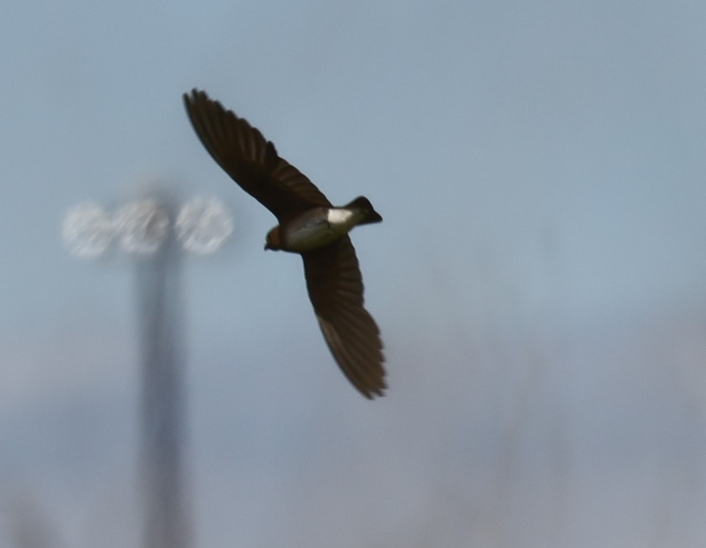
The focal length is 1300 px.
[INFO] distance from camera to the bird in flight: 1.06 meters
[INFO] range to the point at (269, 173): 1.06 meters
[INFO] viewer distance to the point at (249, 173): 1.06 meters
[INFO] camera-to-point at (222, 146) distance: 1.04 meters
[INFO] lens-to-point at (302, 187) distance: 1.07 meters
